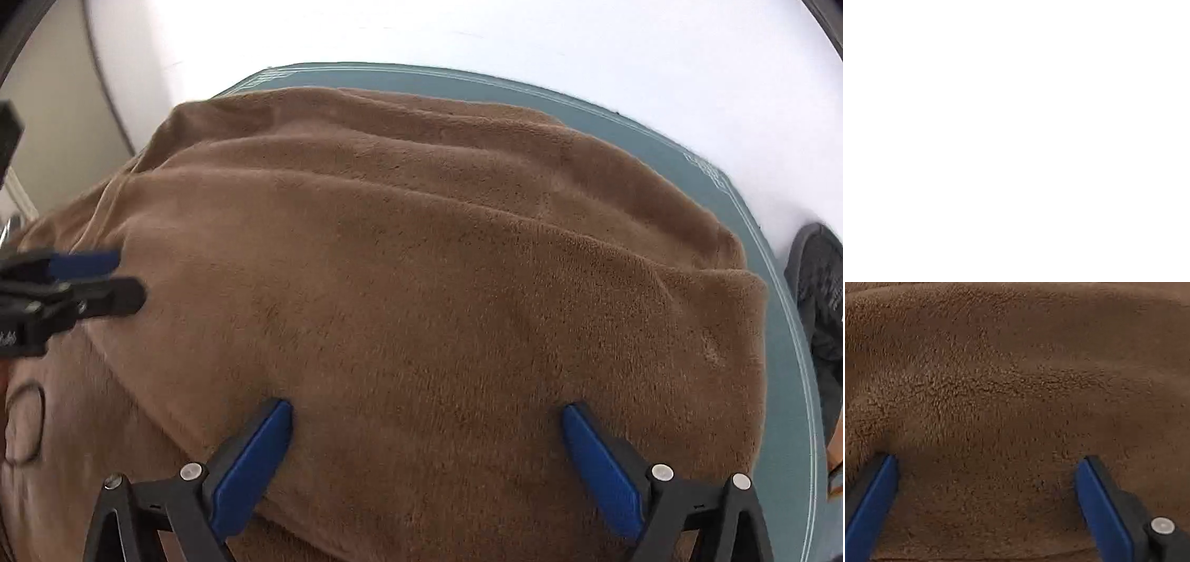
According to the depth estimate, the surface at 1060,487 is 4.8 in from the camera.
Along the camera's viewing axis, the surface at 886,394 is 4.2 in out.
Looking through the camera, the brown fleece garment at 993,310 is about 4.9 in away.
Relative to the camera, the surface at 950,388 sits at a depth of 4.3 in.
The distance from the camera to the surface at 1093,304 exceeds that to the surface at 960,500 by 1.2 in.
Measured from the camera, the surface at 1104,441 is 5.2 in away.
